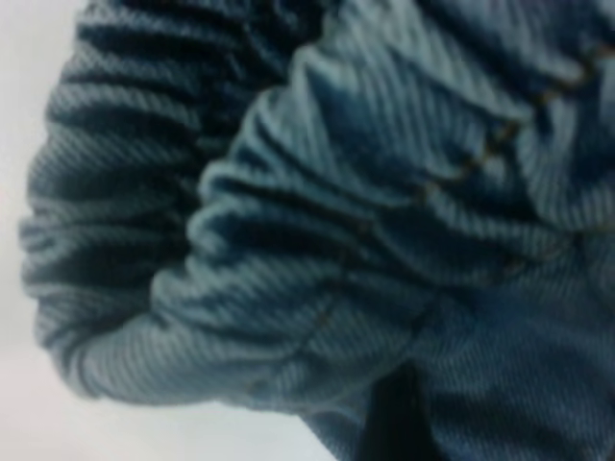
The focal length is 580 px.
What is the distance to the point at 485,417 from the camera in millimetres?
122

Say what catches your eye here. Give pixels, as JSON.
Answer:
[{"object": "waistband ruffles", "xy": [221, 221]}]

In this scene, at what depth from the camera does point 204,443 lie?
17.7cm

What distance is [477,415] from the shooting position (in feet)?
0.40

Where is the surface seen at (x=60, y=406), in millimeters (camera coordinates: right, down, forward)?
(-72, 51, 176)

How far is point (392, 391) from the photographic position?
0.10m

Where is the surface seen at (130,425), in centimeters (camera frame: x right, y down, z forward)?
(-5.2, 5.7, 17.7)

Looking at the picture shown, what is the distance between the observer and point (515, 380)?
122mm

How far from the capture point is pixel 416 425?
9.4cm

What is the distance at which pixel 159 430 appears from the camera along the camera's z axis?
0.18m

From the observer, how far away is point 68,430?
179 mm
